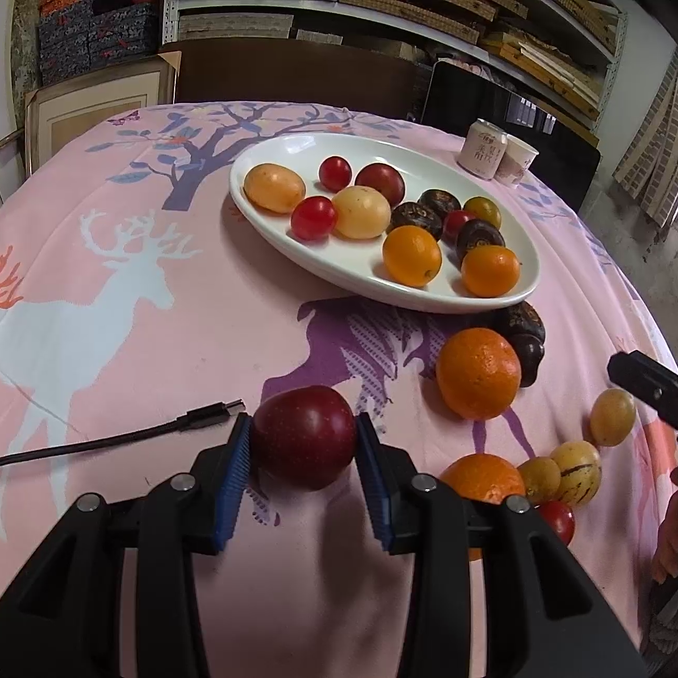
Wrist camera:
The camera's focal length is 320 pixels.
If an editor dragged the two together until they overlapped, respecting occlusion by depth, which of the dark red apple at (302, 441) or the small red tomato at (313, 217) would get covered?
the small red tomato

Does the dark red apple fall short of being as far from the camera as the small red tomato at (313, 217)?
yes

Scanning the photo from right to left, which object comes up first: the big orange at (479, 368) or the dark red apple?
the big orange

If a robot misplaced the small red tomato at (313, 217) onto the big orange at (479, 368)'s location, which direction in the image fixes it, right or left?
left

